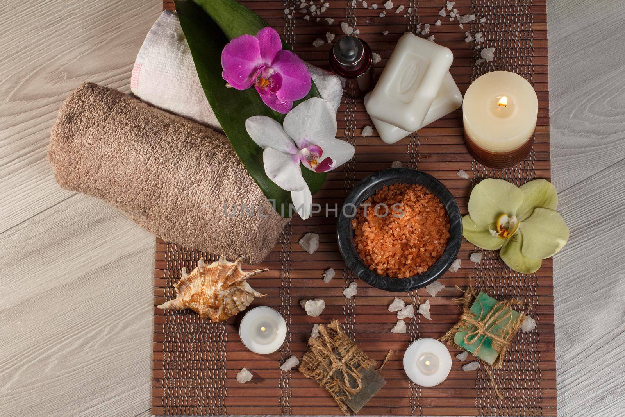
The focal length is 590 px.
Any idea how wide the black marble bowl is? ~10.0 centimeters
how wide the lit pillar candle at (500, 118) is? ~5.7 centimeters
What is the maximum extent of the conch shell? ~9.6 centimeters
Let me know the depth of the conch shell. ~48.5 centimeters
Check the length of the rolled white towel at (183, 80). ~17.0 centimeters
